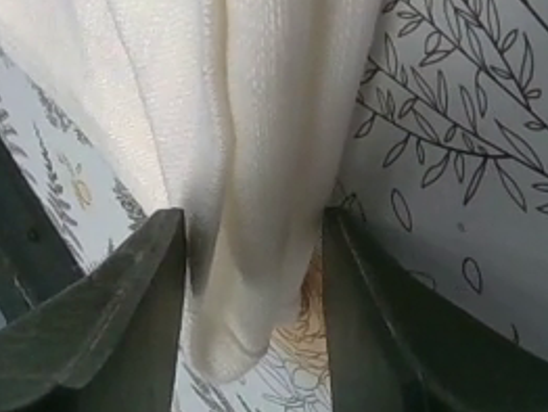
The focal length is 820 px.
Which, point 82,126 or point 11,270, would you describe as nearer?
point 82,126

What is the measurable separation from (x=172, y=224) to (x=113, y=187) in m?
0.096

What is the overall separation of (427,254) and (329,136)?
0.025 metres

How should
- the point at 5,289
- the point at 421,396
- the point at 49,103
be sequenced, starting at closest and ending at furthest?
the point at 421,396, the point at 49,103, the point at 5,289

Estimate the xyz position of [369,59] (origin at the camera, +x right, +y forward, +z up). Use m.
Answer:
(0.015, 0.128, 0.023)

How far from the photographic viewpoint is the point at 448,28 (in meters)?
0.113

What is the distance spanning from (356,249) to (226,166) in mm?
32

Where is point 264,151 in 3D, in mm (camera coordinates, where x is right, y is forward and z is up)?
(-2, 134, 9)

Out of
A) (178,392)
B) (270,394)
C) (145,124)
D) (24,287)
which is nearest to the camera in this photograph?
(145,124)

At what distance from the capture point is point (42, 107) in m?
0.239

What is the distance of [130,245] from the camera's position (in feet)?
0.399

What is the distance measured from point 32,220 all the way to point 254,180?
0.578 ft

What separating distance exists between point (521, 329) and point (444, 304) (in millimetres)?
36

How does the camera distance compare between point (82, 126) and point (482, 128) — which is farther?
point (82, 126)

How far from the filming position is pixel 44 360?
8.2cm

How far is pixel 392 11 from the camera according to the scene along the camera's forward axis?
119mm

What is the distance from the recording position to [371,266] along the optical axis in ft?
0.370

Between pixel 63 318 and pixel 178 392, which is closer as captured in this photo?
pixel 63 318

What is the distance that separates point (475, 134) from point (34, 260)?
230 millimetres

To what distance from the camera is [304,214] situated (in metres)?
0.148

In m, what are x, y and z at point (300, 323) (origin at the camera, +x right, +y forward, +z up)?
(0.006, 0.181, -0.025)

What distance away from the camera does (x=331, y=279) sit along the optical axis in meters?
0.128

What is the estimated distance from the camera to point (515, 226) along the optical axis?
0.121 m
